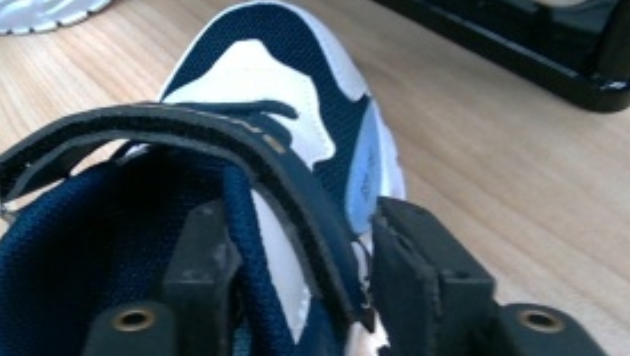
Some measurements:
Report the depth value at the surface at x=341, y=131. 14.7 centimeters.
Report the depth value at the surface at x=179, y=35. 26.1 centimeters.
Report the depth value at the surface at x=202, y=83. 16.0 centimeters.
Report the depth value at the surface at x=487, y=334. 7.3 centimeters.
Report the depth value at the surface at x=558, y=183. 18.8 centimeters.
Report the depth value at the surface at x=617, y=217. 17.8 centimeters.
